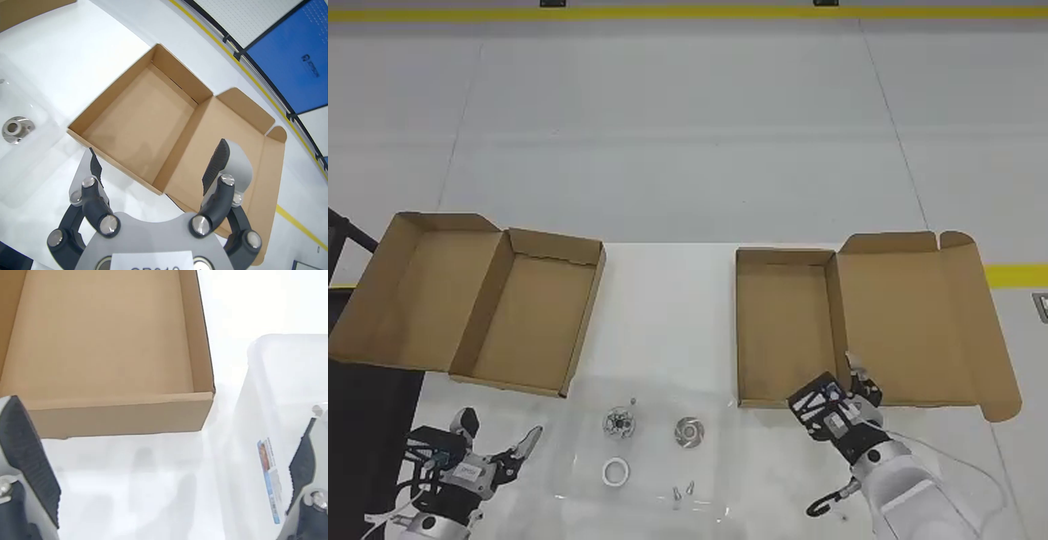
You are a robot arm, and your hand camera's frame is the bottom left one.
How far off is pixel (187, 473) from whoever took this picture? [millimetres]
About 269 millimetres.
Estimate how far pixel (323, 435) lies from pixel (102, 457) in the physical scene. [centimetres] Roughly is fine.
About 20 centimetres.
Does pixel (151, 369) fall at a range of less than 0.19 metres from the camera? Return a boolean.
False
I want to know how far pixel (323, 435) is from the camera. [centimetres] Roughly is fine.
About 11 centimetres.
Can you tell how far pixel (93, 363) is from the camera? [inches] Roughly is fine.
About 12 inches.
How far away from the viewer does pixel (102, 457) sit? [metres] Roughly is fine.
About 0.27 metres.
